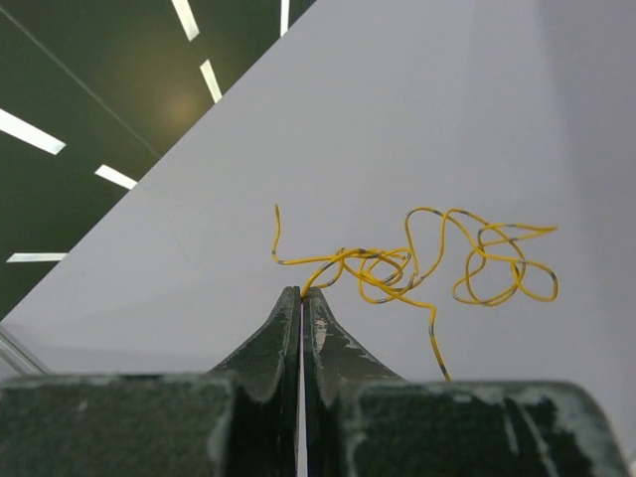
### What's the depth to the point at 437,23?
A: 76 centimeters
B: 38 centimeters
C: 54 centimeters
A: 76 centimeters

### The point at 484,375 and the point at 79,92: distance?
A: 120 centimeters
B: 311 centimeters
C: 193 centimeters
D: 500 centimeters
C: 193 centimeters

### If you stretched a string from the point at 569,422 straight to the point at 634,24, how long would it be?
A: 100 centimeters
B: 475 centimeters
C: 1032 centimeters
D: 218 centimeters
A: 100 centimeters

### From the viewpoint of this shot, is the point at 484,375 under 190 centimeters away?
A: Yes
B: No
A: Yes

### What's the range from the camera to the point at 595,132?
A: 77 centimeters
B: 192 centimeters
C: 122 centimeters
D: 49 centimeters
A: 77 centimeters

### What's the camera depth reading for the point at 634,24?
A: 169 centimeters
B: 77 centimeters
B: 77 centimeters

